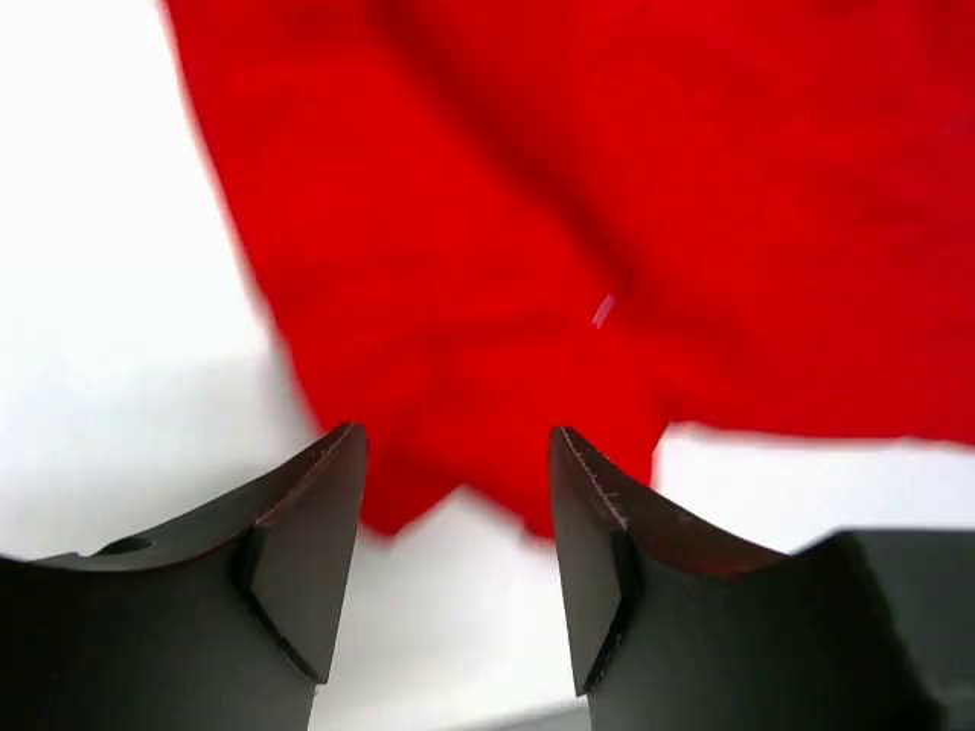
gap fingertips the red cloth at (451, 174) = 109 mm.
